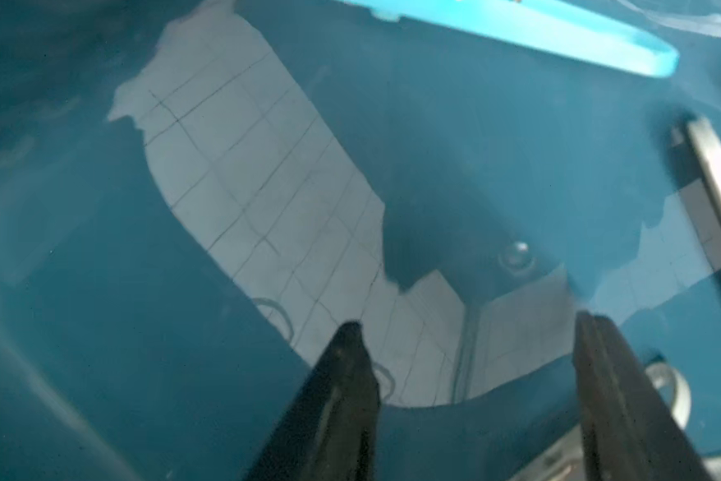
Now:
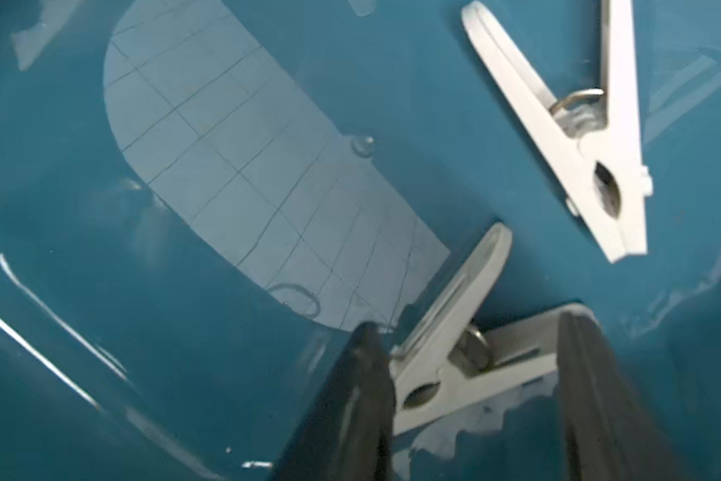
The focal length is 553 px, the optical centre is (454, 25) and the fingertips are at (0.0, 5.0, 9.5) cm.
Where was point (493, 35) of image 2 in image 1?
out of view
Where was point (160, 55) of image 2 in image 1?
[292, 132]
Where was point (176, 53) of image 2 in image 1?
[313, 132]
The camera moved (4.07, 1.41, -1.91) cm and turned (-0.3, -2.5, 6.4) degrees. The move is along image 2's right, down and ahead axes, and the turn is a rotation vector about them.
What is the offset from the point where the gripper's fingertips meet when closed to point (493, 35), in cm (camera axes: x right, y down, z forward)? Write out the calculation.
Match in image 1: out of view, so can't triangulate
Depth by eye ≈ 10.8 cm
Right of the camera = (x - centre x) × depth / focal length = (493 - 454) × 10.8 / 553 = 0.8 cm
Down from the camera = (y - centre y) × depth / focal length = (35 - 25) × 10.8 / 553 = 0.2 cm
From the fingertips = (right, down, depth) - fingertips = (0.8, 0.2, 10.8) - (0.0, 5.0, 9.5) = (0.8, -4.8, 1.3) cm
Would closing now pinch that exact spot? no
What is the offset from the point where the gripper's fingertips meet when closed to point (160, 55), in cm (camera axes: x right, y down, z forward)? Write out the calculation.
Match in image 1: (292, 132)
Lens distortion: small
Without the rotation = (292, 132) rotated by (0.3, 2.5, -6.4) degrees = (331, 144)
Disparity in x = 331 - 160 = 171 px
Pixels from centre = 331 - 454 = -123 px
Depth = (focal length × move right - pixels from centre × move ahead) / disparity = (553 × 4.07 - (-123) × (-1.91)) / 171 = (2250.71 - 234.93) / 171 = 2015.78 / 171 = 11.8 cm
Right of the camera = (x - centre x) × depth / focal length = (160 - 454) × 11.8 / 553 = -6.3 cm
Down from the camera = (y - centre y) × depth / focal length = (55 - 25) × 11.8 / 553 = 0.6 cm
From the fingertips = (right, down, depth) - fingertips = (-6.3, 0.6, 11.8) - (0.0, 5.0, 9.5) = (-6.3, -4.4, 2.3) cm
Would closing now pinch that exact spot? no
